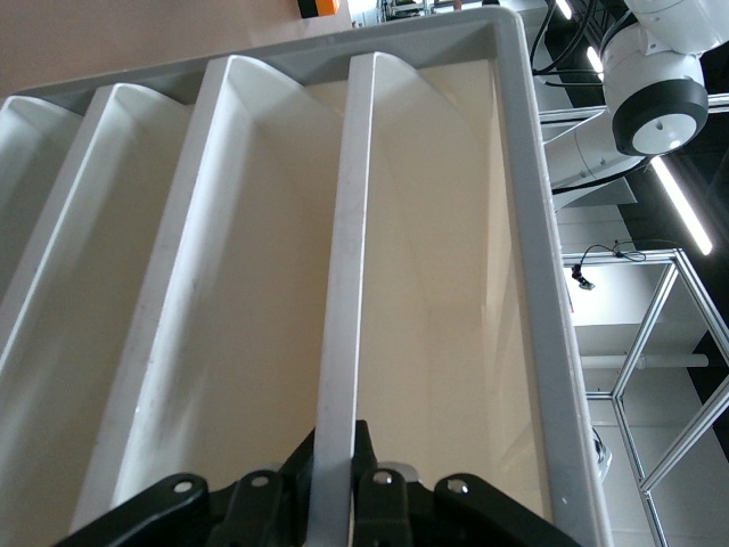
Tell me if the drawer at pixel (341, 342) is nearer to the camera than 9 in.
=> Yes
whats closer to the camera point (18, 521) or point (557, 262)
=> Point (557, 262)
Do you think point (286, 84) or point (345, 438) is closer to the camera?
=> Point (345, 438)
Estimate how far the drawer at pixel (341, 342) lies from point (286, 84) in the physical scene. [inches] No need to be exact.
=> Approx. 6 in
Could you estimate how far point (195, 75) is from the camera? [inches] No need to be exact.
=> Approx. 9 in
